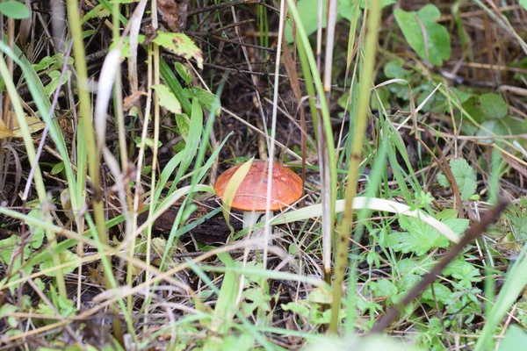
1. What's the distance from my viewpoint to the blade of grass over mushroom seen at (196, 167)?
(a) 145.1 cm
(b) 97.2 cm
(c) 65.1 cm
c
